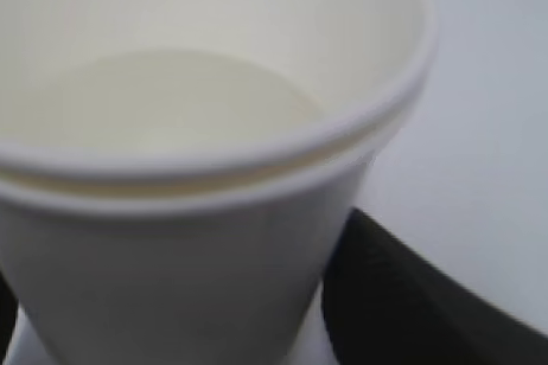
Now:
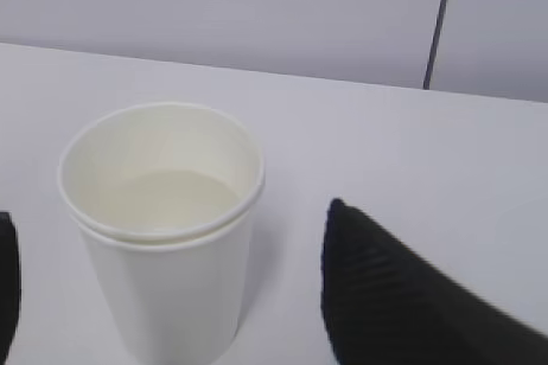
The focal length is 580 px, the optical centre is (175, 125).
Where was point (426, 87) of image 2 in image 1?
out of view
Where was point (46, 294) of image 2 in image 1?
out of view
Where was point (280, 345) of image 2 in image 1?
out of view
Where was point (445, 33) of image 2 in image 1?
out of view
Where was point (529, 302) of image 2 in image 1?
out of view
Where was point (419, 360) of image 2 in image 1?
on the gripper
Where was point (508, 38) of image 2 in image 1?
out of view
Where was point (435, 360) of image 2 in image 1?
on the gripper
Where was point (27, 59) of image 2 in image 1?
out of view
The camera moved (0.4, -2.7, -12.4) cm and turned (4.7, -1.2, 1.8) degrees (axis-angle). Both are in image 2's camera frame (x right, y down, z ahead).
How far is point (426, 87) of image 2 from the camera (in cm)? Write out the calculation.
In image 1: out of view, so can't triangulate
Depth ≈ 40.4 cm
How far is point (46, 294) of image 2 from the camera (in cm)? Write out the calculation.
In image 1: out of view, so can't triangulate
Depth ≈ 27.4 cm
